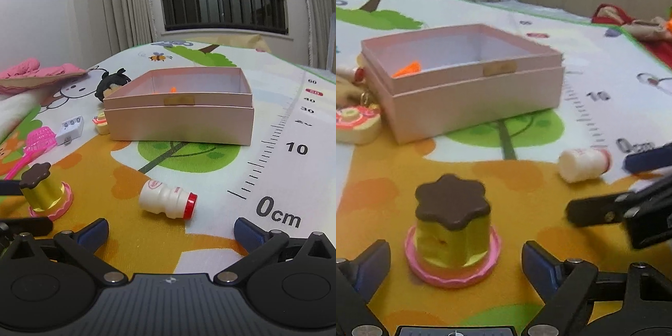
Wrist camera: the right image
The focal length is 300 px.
Operator: The round donut toy seen at (354, 124) vs the toy pudding cake seen at (452, 234): how much deeper into the scene is the first (cm)?
Robot: Roughly 13.0 centimetres farther from the camera.
Operator: Pixel (379, 115) closer than 41 centimetres to the lens? Yes or no?
Robot: yes
Operator: Need the closer of the pink open box seen at (474, 98) and pixel (419, 266) to the camera.
Robot: Pixel (419, 266) is closer to the camera.
